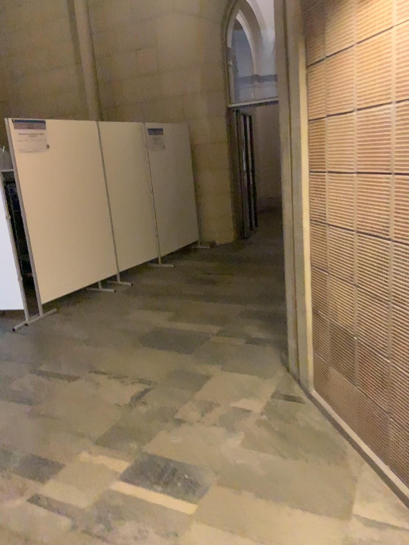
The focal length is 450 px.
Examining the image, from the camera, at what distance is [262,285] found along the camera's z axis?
16.3ft

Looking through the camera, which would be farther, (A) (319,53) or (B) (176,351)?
(B) (176,351)

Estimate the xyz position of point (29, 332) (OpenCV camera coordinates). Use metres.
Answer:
(-1.63, 0.61, 4.24)

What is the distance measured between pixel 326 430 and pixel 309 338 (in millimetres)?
513

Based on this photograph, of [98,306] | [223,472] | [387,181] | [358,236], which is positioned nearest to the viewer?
[387,181]

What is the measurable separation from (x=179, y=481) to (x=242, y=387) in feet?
2.96

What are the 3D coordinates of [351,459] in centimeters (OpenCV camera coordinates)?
(69, 91, 213)

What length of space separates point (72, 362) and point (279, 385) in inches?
63.4

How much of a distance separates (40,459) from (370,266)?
189 centimetres

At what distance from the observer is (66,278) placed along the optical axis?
15.8 ft

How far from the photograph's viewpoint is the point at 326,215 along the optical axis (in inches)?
89.0

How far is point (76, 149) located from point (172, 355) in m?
2.73

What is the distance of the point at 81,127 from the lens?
498 centimetres

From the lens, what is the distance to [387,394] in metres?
1.91

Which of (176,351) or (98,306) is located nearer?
(176,351)

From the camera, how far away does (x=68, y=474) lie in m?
2.21

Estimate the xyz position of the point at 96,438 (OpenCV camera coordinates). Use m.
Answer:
(-0.59, 0.94, 2.49)

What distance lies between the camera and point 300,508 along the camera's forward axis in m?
1.88

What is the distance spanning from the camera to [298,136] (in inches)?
95.7

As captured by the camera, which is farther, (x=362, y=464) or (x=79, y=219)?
(x=79, y=219)

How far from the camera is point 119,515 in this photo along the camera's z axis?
1.92m

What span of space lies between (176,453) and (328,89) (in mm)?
1906

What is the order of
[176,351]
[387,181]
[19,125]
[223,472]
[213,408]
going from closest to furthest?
[387,181] < [223,472] < [213,408] < [176,351] < [19,125]
